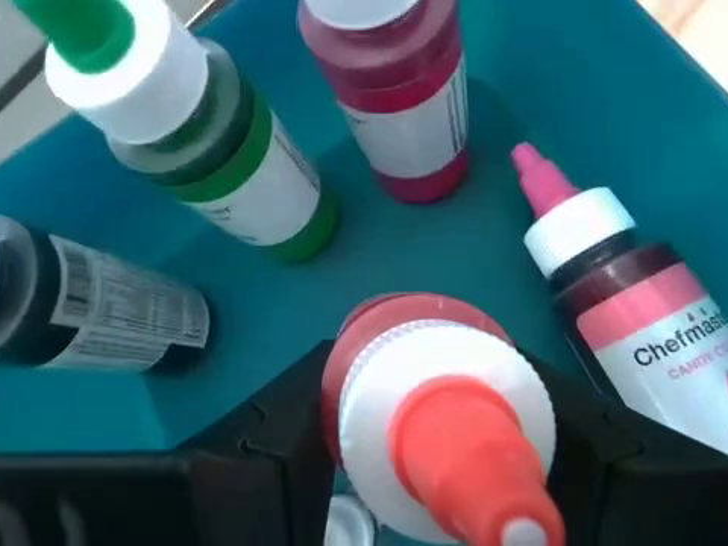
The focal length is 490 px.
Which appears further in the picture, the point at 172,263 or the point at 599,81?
the point at 172,263

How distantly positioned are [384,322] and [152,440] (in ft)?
0.415

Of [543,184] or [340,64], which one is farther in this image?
[543,184]

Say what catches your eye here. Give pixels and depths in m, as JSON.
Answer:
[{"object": "green-topped bottle", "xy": [181, 129], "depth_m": 0.101}, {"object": "white collar", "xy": [358, 398], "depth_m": 0.059}]

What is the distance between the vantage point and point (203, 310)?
175 millimetres

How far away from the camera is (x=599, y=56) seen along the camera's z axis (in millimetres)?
117

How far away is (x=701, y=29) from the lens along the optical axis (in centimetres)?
16.3

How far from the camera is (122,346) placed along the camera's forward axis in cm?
13.9

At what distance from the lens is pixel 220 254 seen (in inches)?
7.32

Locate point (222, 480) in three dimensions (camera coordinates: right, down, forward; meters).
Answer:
(-0.012, 0.018, 0.043)

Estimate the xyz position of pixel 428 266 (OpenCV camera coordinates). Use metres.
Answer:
(0.022, -0.002, 0.165)

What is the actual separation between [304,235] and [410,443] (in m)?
0.114

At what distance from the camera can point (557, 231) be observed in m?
0.132

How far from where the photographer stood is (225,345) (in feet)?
0.581

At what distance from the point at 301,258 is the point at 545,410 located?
12.3cm

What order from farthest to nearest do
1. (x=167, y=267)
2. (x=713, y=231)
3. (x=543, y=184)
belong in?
(x=167, y=267) > (x=543, y=184) > (x=713, y=231)

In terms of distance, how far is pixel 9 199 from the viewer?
0.139 meters

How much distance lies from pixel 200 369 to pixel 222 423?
4.59 inches
